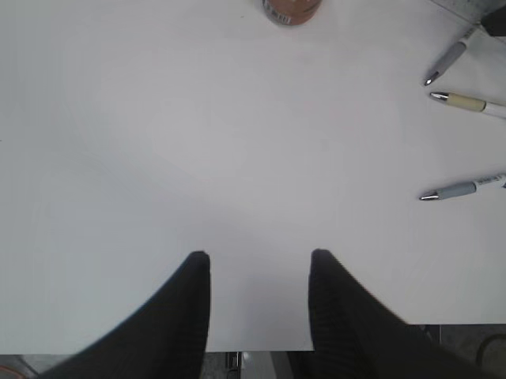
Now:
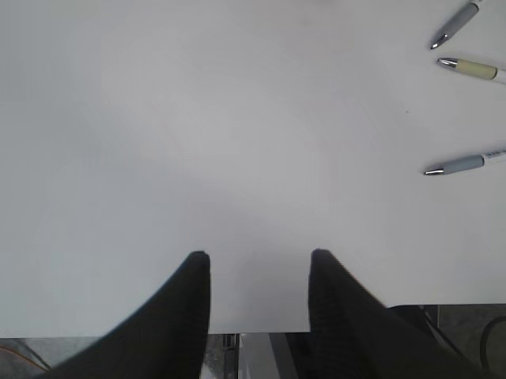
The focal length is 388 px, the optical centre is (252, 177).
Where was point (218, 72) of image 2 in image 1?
[226, 103]
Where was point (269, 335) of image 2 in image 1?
[271, 353]
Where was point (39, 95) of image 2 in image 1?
[62, 123]
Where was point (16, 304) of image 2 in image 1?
[32, 319]
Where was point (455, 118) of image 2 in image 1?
[446, 148]
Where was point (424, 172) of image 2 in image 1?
[420, 197]
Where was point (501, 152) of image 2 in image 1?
[492, 179]
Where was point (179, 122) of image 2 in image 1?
[190, 149]
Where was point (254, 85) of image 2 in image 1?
[259, 116]
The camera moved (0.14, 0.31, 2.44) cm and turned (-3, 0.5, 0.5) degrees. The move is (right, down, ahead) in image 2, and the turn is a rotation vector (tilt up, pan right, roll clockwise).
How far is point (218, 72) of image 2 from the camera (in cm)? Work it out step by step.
Match in image 1: (226, 103)
Lens distortion: small
With the camera's turn undone = (226, 103) rotated by (3, -0.5, -0.5) degrees = (222, 82)
Disparity in y = 82 - 72 = 10 px
Pixels from centre = 82 - 177 = -95 px
Depth = (focal length * move down - pixels from centre * move ahead) / disparity = (388 * 0.31 - (-95) * 2.44) / 10 = (120.28 - (-231.8)) / 10 = 352.08 / 10 = 35.2 cm
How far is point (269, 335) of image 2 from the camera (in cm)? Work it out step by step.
Match in image 1: (271, 353)
Lens distortion: small
With the camera's turn undone = (271, 353) rotated by (3, -0.5, -0.5) degrees = (269, 329)
Disparity in y = 329 - 335 = -6 px, too small to triangulate
Depth ~ 59.8 cm
